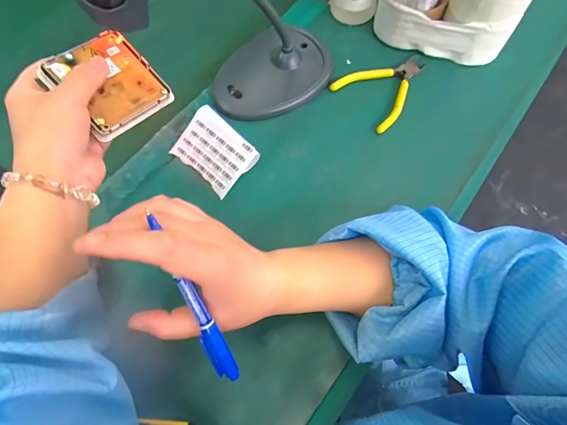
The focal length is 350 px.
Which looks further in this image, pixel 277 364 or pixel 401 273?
pixel 277 364

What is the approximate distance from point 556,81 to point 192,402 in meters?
0.66

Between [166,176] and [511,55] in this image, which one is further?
[511,55]

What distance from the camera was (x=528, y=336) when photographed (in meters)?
0.25

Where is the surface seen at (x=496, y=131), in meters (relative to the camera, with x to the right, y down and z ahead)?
(0.256, -0.097, 0.419)

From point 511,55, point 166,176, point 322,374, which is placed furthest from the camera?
point 511,55

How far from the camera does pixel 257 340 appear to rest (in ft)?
1.12

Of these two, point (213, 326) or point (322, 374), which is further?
point (322, 374)

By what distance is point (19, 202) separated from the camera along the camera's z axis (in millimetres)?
236

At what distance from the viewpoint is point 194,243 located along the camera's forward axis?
0.732 ft

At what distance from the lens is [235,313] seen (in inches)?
9.72

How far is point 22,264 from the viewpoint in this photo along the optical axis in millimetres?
230

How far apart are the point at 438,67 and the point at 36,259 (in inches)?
19.05

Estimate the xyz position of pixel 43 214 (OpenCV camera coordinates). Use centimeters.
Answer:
(-16.5, 0.1, 24.1)

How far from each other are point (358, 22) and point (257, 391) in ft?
1.58

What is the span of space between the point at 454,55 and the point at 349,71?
0.14 metres

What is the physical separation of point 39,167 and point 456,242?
0.32 m

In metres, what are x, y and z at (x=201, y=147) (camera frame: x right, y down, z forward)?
(-0.094, -0.075, 0.404)

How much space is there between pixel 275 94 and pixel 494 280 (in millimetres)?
317

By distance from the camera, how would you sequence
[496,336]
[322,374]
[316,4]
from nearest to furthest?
[496,336] → [322,374] → [316,4]

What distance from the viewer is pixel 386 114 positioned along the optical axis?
0.43 meters

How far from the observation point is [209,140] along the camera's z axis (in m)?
0.40

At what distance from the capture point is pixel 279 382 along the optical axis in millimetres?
328
